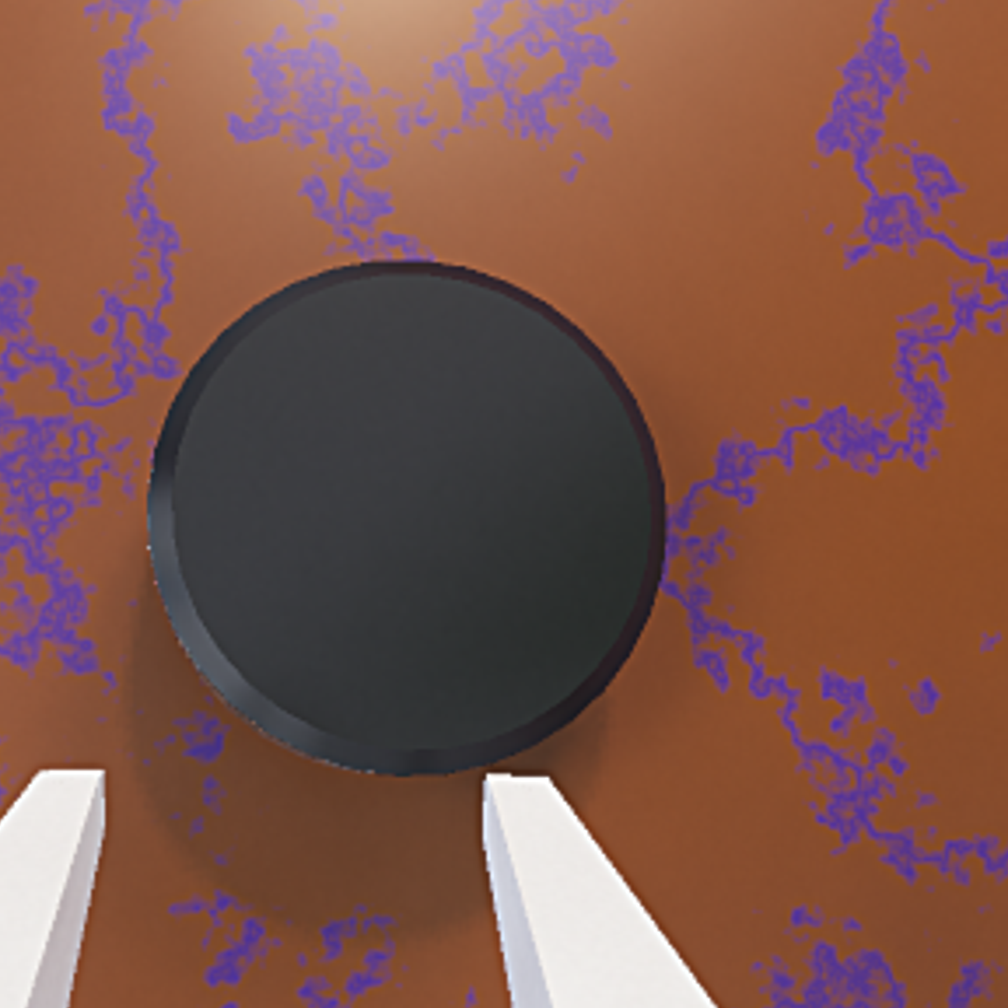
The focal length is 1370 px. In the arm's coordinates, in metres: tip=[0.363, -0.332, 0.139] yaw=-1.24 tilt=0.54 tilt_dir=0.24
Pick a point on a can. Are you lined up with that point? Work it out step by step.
Can: at (407, 519)
Where the gripper would land: (257, 779)
Error right in the image ≈ 0.022 m
Error up in the image ≈ 0.042 m
Image right, in the arm's axes = (cos(yaw), sin(yaw)) = (cos(-1.24), sin(-1.24)) = (0.325, -0.946)
Image up, in the arm's axes = (-sin(yaw), cos(yaw)) = (0.946, 0.325)
Move = error right * image right + error up * image up = 0.022 * (0.325, -0.946) + 0.042 * (0.946, 0.325) = (0.047, -0.007) m
Goal = tip + move = (0.363, -0.332) + (0.047, -0.007) = (0.410, -0.339) m
Length of the move = sqrt(0.047^2 + (-0.007)^2) = 0.048 m
Lined up (within 0.02 m)? 0.048 >= 0.02, so no
